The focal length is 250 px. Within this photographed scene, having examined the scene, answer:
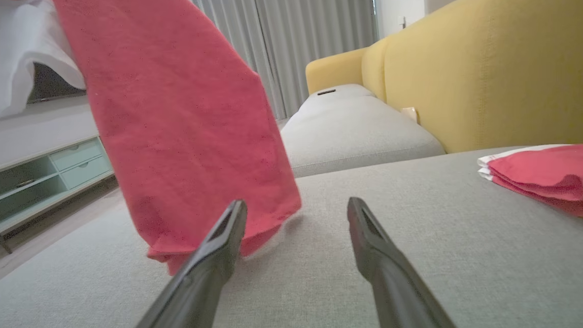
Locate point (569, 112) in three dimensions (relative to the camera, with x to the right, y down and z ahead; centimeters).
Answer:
(59.3, -11.1, 50.9)

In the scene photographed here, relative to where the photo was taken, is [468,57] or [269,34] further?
[269,34]

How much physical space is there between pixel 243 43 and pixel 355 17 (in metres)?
1.60

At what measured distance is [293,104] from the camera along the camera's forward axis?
3.99 metres

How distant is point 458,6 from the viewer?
64.5 cm

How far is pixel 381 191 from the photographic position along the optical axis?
0.37 metres

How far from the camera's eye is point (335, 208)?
34.7 cm

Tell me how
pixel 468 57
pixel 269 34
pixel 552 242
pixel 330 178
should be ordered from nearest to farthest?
pixel 552 242, pixel 330 178, pixel 468 57, pixel 269 34

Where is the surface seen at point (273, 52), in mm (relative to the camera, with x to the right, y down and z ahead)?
(-265, -1622, 3783)

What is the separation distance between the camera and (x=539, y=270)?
19.6 centimetres

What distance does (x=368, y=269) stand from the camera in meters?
0.08

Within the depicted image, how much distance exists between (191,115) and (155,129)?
0.04 meters

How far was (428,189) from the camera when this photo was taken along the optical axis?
1.148 ft

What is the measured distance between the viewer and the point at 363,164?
27.11 inches

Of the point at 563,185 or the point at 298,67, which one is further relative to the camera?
the point at 298,67

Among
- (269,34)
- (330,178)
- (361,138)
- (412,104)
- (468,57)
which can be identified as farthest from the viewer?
(269,34)

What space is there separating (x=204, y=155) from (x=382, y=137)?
0.59 meters

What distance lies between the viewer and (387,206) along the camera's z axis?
1.069 ft

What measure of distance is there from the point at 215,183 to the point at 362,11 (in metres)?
3.92

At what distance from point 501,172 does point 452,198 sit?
0.08m

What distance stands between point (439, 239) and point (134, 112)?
321 millimetres

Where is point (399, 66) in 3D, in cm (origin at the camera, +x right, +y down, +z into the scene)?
(49.9, -44.9, 118.9)

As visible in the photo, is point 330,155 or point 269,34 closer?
point 330,155
